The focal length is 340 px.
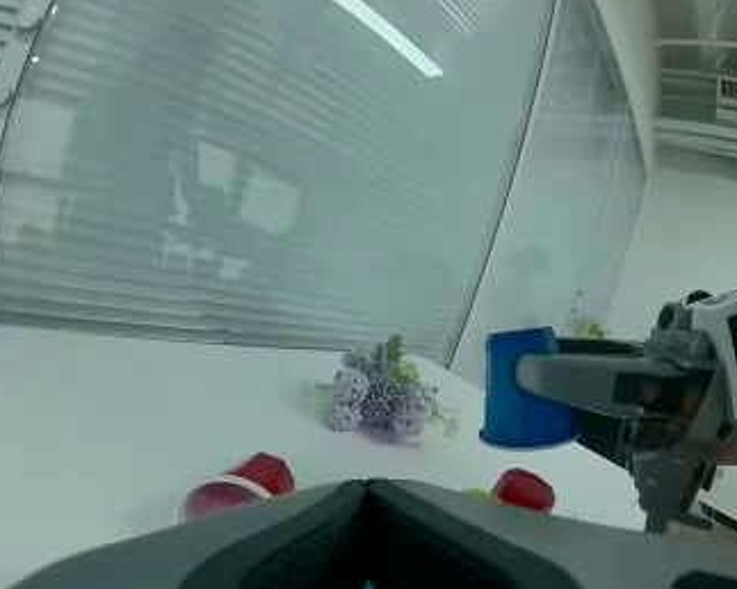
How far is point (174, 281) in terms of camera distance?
480 mm

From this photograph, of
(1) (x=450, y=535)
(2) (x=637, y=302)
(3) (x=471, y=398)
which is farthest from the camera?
(2) (x=637, y=302)

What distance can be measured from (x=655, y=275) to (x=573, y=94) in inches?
79.83

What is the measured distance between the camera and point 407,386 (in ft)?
1.359

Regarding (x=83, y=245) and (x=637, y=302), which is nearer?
(x=83, y=245)

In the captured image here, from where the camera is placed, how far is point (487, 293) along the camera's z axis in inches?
42.32

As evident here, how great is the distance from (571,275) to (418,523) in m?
1.858

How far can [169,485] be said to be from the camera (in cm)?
22.4

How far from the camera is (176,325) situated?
0.498 metres

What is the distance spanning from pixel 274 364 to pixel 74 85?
1.604 ft

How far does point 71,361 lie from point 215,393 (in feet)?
0.584

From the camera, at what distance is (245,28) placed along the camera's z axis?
42.7 centimetres

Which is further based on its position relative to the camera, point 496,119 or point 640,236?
point 640,236

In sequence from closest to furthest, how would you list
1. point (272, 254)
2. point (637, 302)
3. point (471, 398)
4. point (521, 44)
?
1. point (272, 254)
2. point (471, 398)
3. point (521, 44)
4. point (637, 302)

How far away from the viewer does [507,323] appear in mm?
1264

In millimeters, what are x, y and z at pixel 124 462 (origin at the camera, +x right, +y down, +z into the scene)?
(-198, 135, 225)

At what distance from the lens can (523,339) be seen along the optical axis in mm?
221

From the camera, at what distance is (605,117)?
1459mm

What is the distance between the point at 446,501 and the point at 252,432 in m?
0.298

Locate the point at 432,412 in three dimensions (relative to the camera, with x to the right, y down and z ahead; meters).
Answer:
(0.081, 0.146, 0.413)

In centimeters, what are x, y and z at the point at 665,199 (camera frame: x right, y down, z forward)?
(252.7, -83.2, 240.1)

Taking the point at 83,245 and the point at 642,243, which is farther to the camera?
the point at 642,243

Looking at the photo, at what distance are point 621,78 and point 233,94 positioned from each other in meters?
2.117
